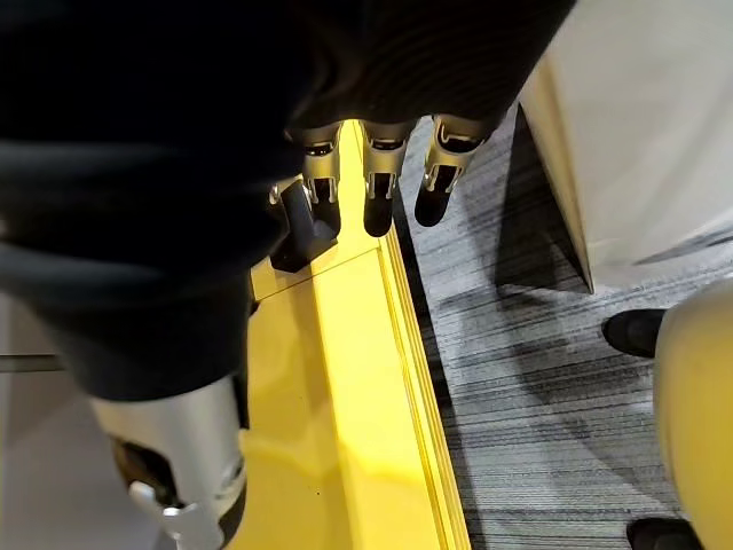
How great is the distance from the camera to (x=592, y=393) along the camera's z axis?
0.518m

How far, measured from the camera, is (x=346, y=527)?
489mm

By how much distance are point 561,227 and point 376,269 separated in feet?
1.017

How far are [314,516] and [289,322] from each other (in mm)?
293

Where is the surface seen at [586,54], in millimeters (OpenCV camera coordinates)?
(93, -94, 139)

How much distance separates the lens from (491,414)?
23.58 inches

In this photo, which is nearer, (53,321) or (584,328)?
(53,321)

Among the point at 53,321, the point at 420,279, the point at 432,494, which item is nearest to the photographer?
the point at 53,321

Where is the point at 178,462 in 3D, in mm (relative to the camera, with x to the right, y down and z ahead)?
(-35, 35, 69)

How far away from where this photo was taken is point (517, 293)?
584mm

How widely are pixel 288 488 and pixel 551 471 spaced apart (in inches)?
16.35

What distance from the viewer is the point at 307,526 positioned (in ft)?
1.718

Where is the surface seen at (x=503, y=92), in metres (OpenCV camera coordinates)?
(0.030, -0.040, 0.070)

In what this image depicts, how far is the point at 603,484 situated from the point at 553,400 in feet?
0.423

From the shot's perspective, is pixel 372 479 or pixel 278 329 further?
pixel 278 329

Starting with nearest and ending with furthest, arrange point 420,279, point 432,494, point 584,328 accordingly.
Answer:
1. point 432,494
2. point 584,328
3. point 420,279

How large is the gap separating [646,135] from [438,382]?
0.544 metres

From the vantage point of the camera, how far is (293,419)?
55.6 cm

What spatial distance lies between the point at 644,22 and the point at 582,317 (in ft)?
1.611

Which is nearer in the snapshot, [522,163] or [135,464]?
[135,464]

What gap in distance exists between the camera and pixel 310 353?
1.796 feet

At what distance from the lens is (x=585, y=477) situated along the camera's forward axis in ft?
1.700

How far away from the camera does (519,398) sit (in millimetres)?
574
